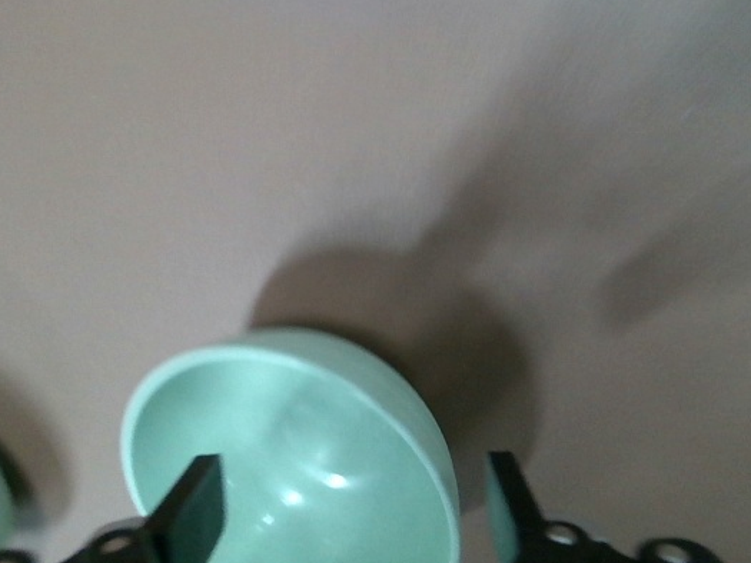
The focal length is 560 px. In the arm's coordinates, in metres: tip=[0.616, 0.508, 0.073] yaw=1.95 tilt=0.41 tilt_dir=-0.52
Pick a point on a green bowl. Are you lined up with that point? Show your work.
Green bowl: pixel (342, 499)
Where the gripper would land: (404, 379)
Offset right in the picture: about -0.029 m
Offset up in the picture: about -0.066 m
Picture right, in the arm's axes = (cos(yaw), sin(yaw)) = (cos(1.95), sin(1.95)) = (-0.370, 0.929)
Picture up, in the arm's axes = (-sin(yaw), cos(yaw)) = (-0.929, -0.370)
Move = offset right * picture right + offset up * picture up = -0.029 * (-0.370, 0.929) + (-0.066) * (-0.929, -0.370) = (0.072, -0.003) m
Target = tip + move = (0.616, 0.508) + (0.072, -0.003) = (0.688, 0.505) m
Distance to move = sqrt(0.072^2 + (-0.003)^2) = 0.072 m
Lined up (within 0.02 m)? 0.072 >= 0.02, so no
